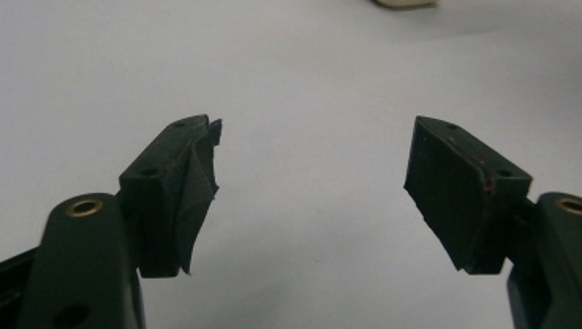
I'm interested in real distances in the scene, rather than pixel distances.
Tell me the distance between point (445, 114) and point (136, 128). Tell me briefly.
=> Straight-line distance, point (445, 114) to point (136, 128): 18.5 cm.
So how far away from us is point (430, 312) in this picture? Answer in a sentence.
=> The camera's distance to point (430, 312) comes out to 13.5 cm.
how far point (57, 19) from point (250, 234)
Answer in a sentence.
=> The vector from point (57, 19) to point (250, 234) has a length of 20.7 cm.
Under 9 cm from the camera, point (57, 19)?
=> No.
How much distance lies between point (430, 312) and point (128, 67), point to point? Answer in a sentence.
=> The distance of point (430, 312) from point (128, 67) is about 20.7 cm.
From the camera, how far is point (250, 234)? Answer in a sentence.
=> Looking through the camera, point (250, 234) is about 14.7 cm away.
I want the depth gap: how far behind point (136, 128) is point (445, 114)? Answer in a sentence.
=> How much farther point (445, 114) is than point (136, 128) from the camera: 4.4 cm.
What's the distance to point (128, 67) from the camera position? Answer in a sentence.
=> The distance between the lens and point (128, 67) is 20.8 cm.
